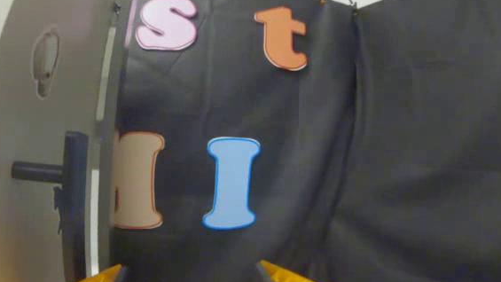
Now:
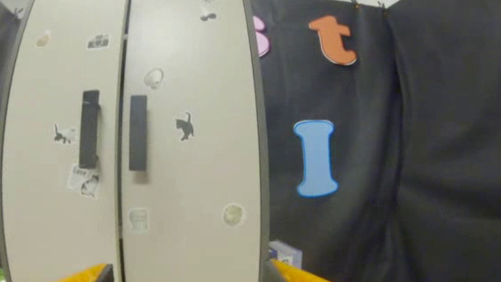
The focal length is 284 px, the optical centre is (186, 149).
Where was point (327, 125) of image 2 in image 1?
[252, 145]
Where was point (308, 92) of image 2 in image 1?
[235, 100]
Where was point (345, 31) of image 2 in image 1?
[299, 28]
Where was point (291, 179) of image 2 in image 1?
[196, 205]
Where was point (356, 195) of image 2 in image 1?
[276, 232]
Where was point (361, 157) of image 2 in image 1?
[289, 186]
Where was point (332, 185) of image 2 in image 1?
[247, 218]
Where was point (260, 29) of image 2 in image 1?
[188, 15]
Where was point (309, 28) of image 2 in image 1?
[254, 20]
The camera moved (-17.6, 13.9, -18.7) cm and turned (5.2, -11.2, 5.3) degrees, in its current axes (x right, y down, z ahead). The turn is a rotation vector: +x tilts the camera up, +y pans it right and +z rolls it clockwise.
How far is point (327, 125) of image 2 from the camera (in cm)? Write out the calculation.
Same point in image 1: (252, 145)
Lens distortion: too large to triangulate
Estimated depth ≈ 99.6 cm
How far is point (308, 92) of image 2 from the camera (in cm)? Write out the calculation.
Same point in image 1: (235, 100)
Lens distortion: too large to triangulate
Estimated depth ≈ 101.7 cm
